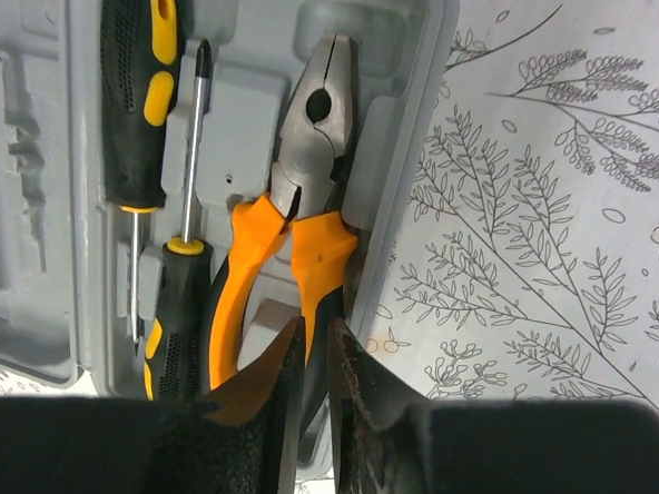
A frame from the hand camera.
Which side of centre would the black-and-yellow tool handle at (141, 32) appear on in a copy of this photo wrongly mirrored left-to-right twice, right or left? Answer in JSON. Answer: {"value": "left"}
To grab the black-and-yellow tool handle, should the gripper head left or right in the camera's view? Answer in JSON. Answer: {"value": "left"}
